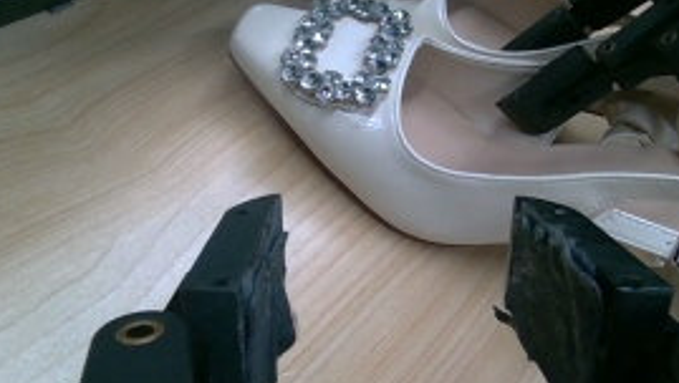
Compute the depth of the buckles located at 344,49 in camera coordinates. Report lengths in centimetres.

21.3cm

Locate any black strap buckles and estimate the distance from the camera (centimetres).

Not found

